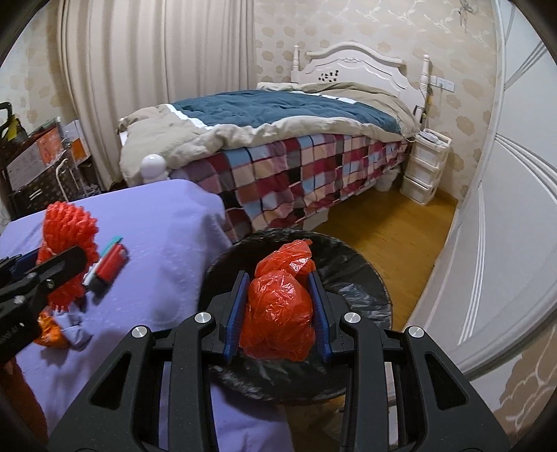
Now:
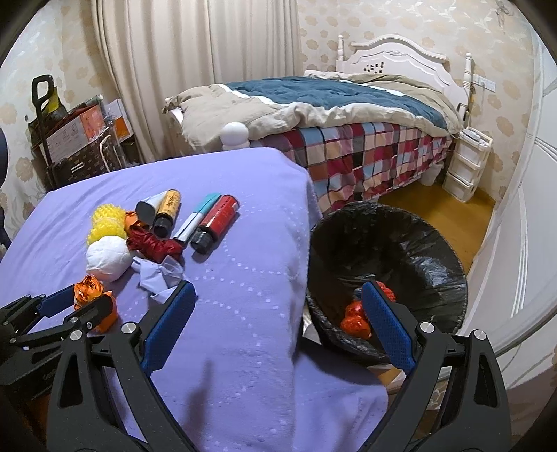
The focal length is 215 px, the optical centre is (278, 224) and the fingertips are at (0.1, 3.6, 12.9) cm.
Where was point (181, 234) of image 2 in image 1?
[85, 278]
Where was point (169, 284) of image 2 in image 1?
[73, 322]
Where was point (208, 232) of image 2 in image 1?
[99, 279]
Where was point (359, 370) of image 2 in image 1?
[261, 405]
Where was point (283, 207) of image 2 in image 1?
[167, 250]
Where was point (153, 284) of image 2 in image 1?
[62, 321]
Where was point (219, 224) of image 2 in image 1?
[109, 270]
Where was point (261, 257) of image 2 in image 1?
[135, 302]
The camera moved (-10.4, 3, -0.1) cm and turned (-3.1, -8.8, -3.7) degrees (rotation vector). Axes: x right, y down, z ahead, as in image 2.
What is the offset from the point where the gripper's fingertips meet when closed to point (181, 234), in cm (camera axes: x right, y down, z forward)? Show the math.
Same point in image 1: (85, 278)
Lens distortion: too large to triangulate
Depth by eye: about 21.1 cm
Right of the camera: about -10.3 cm
Down from the camera: about 1.1 cm
From the fingertips = (right, down, depth) - fingertips = (-10.3, 1.1, 21.1) - (0.1, 3.6, 12.9) = (-10.4, -2.5, 8.2) cm
Between the fingers? no
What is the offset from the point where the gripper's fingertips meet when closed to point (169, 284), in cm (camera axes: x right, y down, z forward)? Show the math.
Same point in image 1: (73, 322)
Lens distortion: too large to triangulate
Depth by eye: about 15.6 cm
Right of the camera: about -9.0 cm
Down from the camera: about 4.9 cm
From the fingertips = (right, down, depth) - fingertips = (-9.0, 4.9, 15.6) - (0.1, 3.6, 12.9) = (-9.1, 1.3, 2.7) cm
Between the fingers? no
